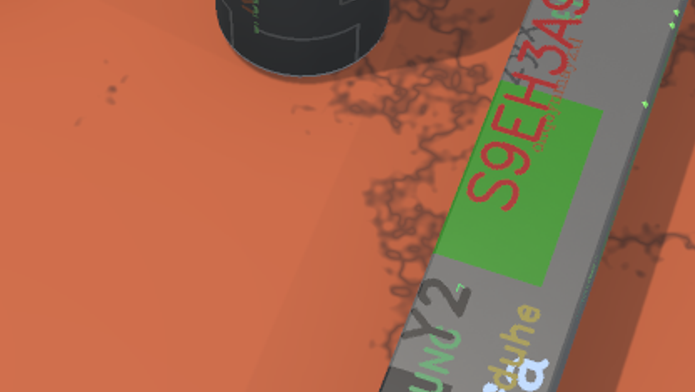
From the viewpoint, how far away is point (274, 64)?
590 millimetres

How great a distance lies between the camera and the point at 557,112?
21.45 inches

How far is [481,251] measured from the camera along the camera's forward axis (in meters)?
0.52

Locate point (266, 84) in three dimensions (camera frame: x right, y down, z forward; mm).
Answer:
(-24, -34, 597)

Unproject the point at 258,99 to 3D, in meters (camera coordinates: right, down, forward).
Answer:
(-0.027, -0.029, 0.594)

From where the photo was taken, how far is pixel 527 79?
1.805 feet

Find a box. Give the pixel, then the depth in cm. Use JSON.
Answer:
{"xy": [528, 224], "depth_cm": 52.6}

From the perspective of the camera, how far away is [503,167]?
1.756 feet

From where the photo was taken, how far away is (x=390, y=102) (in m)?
0.59

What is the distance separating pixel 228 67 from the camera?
1.967 feet

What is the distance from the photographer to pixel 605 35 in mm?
558
